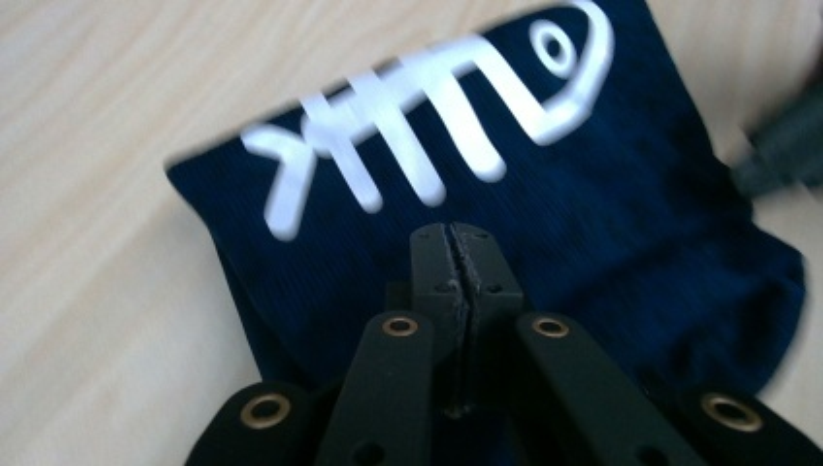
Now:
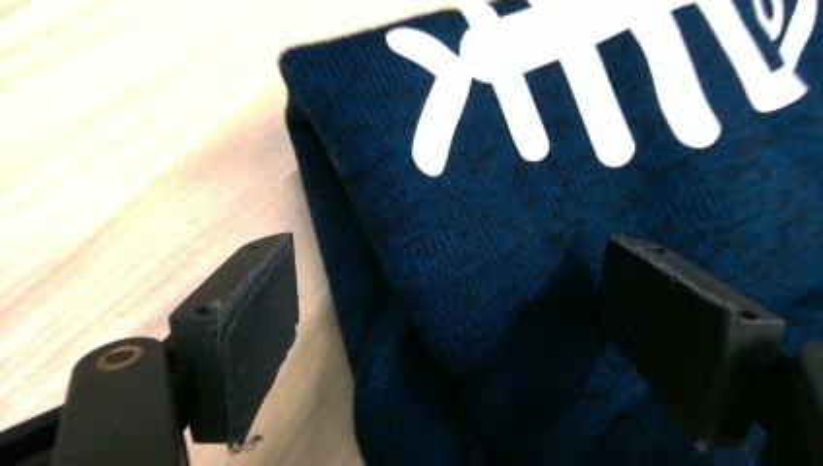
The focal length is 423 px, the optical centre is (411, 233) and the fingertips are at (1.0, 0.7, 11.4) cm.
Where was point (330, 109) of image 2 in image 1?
[203, 206]
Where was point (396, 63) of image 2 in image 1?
[251, 158]
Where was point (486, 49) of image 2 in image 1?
[323, 129]
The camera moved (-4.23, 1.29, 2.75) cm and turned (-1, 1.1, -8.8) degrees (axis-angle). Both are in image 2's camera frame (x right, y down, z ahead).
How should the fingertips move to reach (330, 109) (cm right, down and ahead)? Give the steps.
Match in image 1: (203, 206)
Lens distortion: small
Corrected for the turn = (203, 206) rotated by (1, -1.1, 8.8) degrees = (200, 166)
Disparity in x = 200 − 330 = -130 px
Pixels from centre = 200 − 411 = -211 px
Depth = (focal length × move right − pixels from centre × move ahead) ÷ disparity = (423 × (-4.23) − (-211) × 2.75) ÷ (-130) = (-1789.29 − (-580.25)) ÷ (-130) = -1209.04 ÷ (-130) = 9.3 cm
Right of the camera = (x − centre x) × depth ÷ focal length = (330 − 411) × 9.3 ÷ 423 = -1.8 cm
Down from the camera = (y − centre y) × depth ÷ focal length = (109 − 233) × 9.3 ÷ 423 = -2.7 cm
Offset = (right, down, depth) − fingertips = (-1.8, -2.7, 9.3) − (1.0, 0.7, 11.4) = (-2.8, -3.4, -2.1) cm
Between the fingers? no
